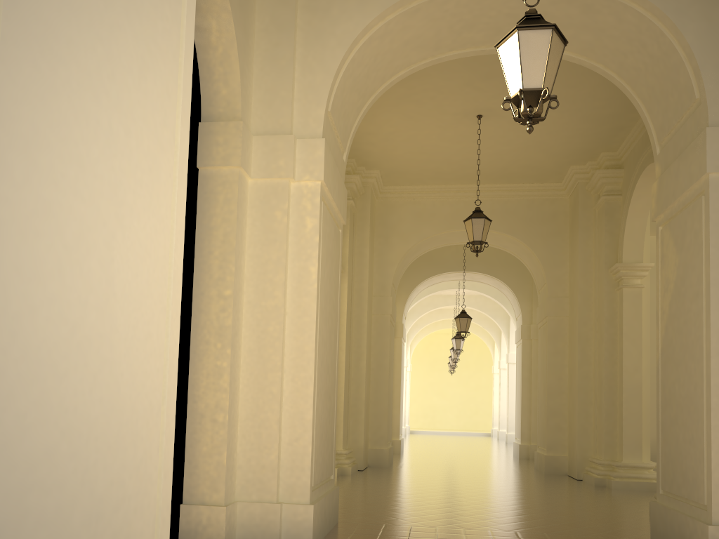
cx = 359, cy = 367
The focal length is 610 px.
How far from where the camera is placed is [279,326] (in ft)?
19.4

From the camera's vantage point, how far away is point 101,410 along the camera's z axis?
2.23m

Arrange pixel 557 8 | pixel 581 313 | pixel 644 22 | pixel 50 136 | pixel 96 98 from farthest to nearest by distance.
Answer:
1. pixel 581 313
2. pixel 557 8
3. pixel 644 22
4. pixel 96 98
5. pixel 50 136

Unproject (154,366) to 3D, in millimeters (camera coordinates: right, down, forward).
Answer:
(-879, -7, 2632)

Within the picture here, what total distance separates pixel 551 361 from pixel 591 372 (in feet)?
4.01

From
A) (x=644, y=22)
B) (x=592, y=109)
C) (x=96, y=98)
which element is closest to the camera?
(x=96, y=98)

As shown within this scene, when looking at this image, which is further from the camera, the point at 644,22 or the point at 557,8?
the point at 557,8

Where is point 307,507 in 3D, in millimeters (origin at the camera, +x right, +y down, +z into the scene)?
(-488, 1327, 5815)

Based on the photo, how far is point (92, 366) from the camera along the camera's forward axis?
2167 millimetres

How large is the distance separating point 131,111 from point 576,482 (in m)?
11.7

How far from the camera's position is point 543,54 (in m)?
4.15

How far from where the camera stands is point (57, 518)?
1.99 meters

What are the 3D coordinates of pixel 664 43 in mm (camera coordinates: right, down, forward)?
(2988, -3172, 6023)

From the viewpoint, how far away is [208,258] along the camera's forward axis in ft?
18.9

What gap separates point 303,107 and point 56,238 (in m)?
4.76

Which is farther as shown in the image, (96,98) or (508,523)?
(508,523)

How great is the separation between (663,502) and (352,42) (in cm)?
576

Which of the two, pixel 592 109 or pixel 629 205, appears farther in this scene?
pixel 629 205

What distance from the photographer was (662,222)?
6.77 metres

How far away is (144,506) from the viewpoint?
2571mm

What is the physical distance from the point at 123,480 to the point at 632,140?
38.8 feet

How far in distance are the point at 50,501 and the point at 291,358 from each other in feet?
13.4

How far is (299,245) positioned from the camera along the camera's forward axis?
6.06 meters
